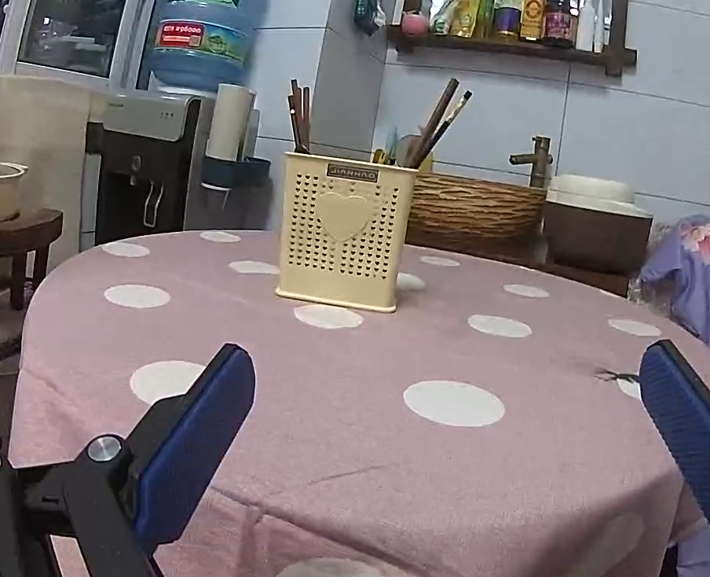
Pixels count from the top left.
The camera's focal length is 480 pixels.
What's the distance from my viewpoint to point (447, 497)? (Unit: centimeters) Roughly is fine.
23 centimeters.

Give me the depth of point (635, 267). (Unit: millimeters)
859 millimeters.

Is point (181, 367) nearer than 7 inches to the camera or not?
No.

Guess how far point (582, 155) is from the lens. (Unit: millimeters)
1256 millimeters.

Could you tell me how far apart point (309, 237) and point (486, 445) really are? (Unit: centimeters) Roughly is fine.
31 centimeters.

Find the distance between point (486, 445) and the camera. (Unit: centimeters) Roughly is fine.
28 centimeters.

